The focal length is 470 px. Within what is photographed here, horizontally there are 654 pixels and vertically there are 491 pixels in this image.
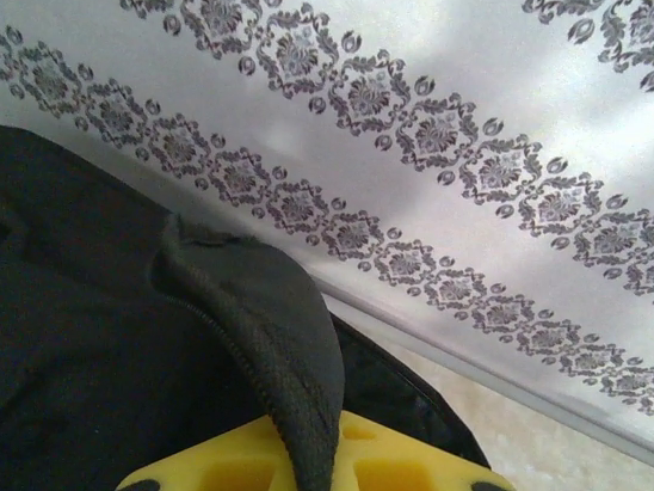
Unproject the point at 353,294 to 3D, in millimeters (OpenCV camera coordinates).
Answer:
(29, 53, 507)

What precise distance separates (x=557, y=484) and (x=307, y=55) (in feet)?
1.578

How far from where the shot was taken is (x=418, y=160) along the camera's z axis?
0.380 m

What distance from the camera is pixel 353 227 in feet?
1.459

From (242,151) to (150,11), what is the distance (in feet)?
0.409

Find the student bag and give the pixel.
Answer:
[57, 364]

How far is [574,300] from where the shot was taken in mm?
453

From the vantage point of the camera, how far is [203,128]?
39.9 centimetres

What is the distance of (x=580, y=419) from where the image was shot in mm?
558

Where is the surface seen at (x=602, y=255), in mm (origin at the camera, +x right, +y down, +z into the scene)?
(237, 8, 409)

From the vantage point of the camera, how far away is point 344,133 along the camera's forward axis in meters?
0.376

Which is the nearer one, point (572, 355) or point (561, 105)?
point (561, 105)

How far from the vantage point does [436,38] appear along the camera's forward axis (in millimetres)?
313

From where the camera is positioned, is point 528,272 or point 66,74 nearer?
point 66,74

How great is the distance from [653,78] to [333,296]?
325 millimetres

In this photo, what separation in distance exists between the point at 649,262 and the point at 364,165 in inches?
10.12

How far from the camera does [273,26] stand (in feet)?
1.076

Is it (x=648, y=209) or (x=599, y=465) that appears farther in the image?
(x=599, y=465)
